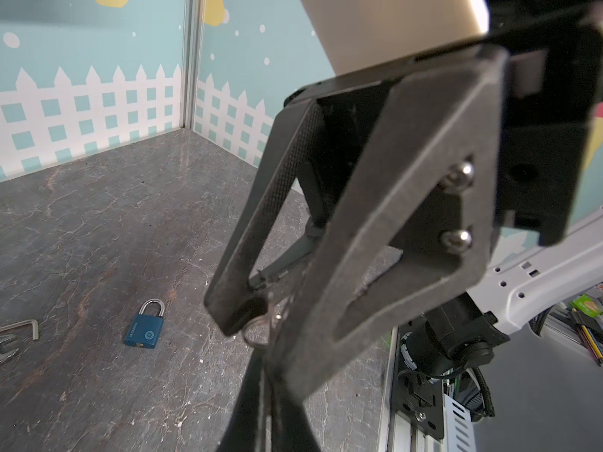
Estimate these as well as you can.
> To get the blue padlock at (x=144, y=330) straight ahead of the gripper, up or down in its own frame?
For pointing at the blue padlock at (x=144, y=330), the required vertical shift in gripper coordinates is down.
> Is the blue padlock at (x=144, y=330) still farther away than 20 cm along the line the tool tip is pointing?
No
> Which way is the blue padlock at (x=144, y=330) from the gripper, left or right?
In this image, the blue padlock at (x=144, y=330) sits on the gripper's left.
